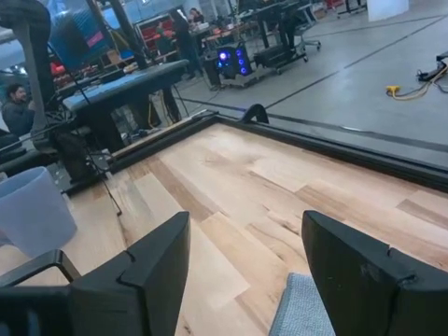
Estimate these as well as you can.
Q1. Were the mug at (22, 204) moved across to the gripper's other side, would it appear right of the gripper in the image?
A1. yes

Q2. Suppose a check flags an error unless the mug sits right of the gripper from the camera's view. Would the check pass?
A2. no

